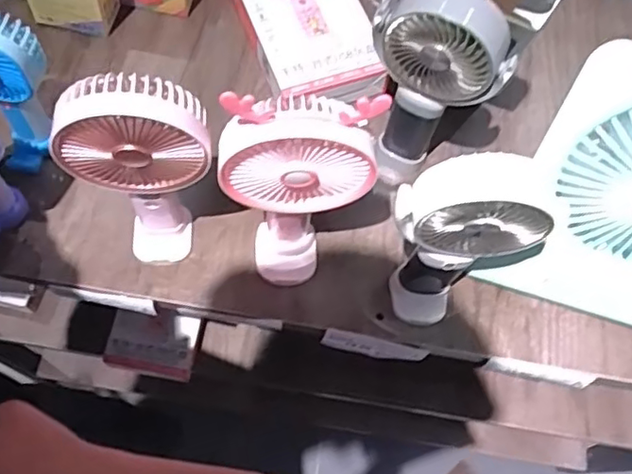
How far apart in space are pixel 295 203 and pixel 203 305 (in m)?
0.141

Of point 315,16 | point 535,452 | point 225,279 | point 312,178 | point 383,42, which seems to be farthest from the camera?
point 535,452

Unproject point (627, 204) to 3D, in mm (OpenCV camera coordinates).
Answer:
(248, -26, 491)

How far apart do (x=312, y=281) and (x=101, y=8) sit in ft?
1.158

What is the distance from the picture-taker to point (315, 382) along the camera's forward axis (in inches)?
33.98

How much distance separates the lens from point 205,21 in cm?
67.2

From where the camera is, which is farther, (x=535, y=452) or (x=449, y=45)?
(x=535, y=452)

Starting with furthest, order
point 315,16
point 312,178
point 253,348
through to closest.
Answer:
point 253,348 > point 315,16 > point 312,178

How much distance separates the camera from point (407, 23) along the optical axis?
1.502 feet

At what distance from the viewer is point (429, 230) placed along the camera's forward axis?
419 millimetres

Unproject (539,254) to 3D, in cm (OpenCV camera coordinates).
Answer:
(19.5, 1.5, 53.5)

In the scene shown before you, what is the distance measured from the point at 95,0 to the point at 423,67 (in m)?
0.343

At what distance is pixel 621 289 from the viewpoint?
0.545 meters

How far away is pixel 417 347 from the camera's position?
0.554 m

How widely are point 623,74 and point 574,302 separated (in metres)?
0.226

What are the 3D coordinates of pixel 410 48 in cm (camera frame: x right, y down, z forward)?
(7.4, -14.8, 47.7)

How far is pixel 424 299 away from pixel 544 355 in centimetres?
11.9

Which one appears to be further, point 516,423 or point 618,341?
point 516,423

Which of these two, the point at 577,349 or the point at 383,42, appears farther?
the point at 577,349

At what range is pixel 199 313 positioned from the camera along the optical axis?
546mm

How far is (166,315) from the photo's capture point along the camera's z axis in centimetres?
83.1

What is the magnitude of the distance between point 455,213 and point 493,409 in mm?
589

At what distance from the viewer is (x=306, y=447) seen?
4.222ft
